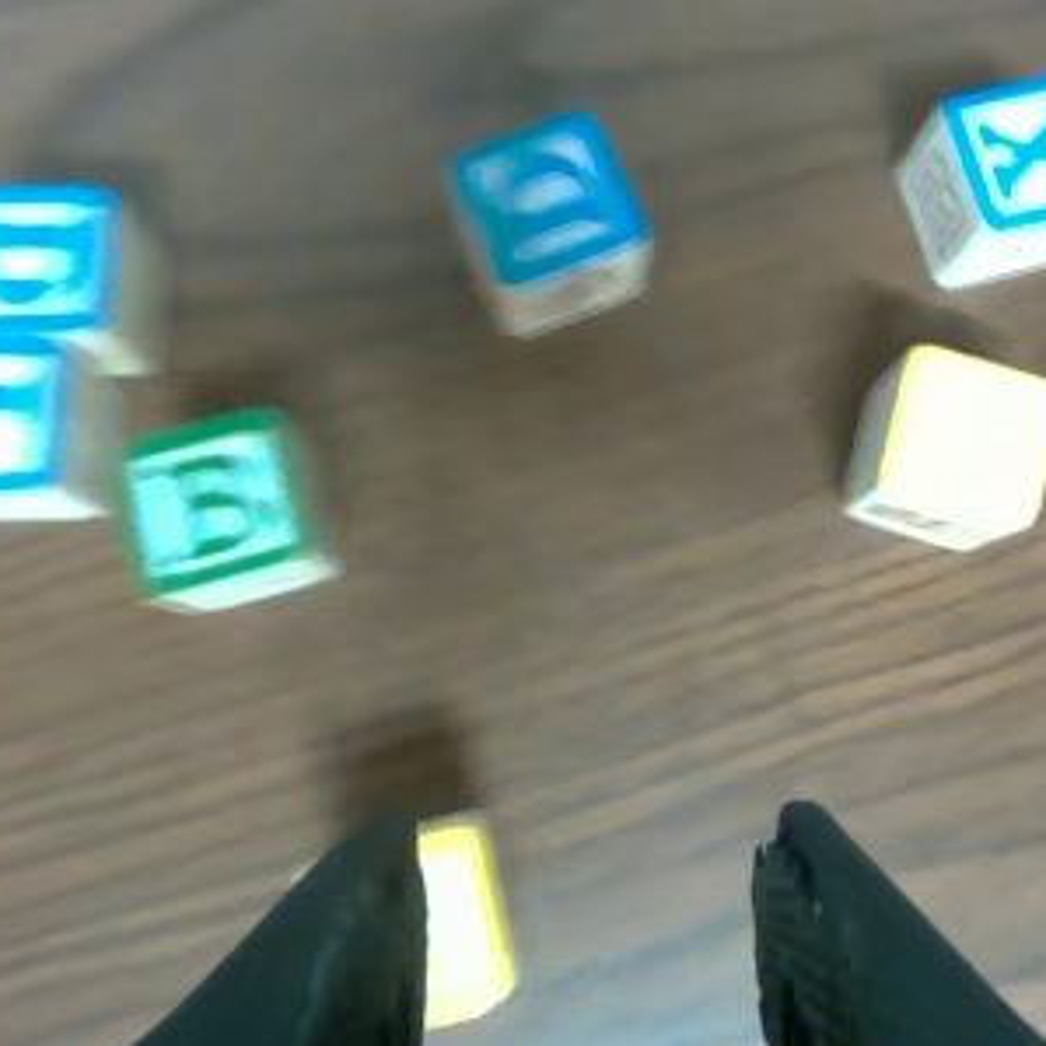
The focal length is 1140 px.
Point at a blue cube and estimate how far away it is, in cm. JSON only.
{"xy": [550, 218], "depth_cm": 22.1}
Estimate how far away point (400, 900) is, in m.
0.085
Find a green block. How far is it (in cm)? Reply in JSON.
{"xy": [225, 536], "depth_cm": 20.6}
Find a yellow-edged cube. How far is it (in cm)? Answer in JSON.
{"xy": [963, 414], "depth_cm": 21.4}
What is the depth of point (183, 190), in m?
0.252
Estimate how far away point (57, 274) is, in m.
0.215
